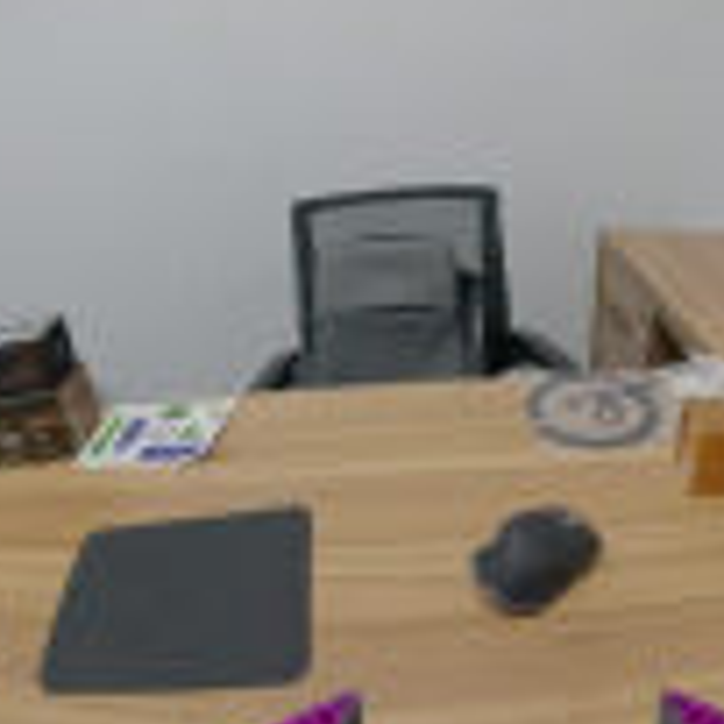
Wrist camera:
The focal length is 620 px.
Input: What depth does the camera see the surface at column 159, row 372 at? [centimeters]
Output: ~210 centimeters
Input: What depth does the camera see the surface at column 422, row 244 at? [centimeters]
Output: ~113 centimeters
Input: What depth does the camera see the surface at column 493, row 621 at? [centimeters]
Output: ~44 centimeters
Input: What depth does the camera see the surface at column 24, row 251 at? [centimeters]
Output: ~194 centimeters
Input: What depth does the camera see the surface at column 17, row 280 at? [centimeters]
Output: ~199 centimeters
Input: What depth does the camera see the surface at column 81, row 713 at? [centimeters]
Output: ~40 centimeters
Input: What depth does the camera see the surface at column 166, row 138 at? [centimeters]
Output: ~176 centimeters
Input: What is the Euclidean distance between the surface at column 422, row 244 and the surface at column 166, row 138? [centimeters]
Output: ~107 centimeters
